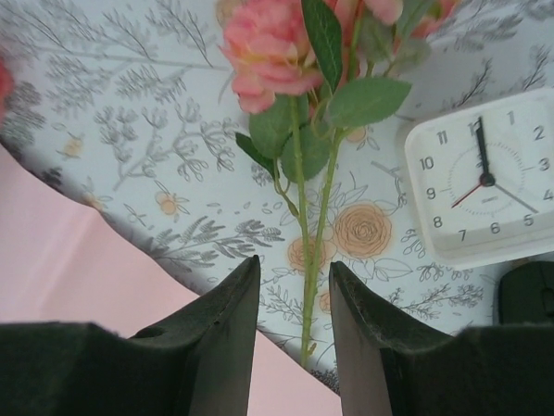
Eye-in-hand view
Prompt: If the arm reached for the image centre instead of the paper seen at (69, 269), which way would it be off from the paper seen at (69, 269), right or left?
Response: Right

Prompt: Which way should I slide the picture under the crop box to centre the paper seen at (69, 269), left or right?
Response: Right

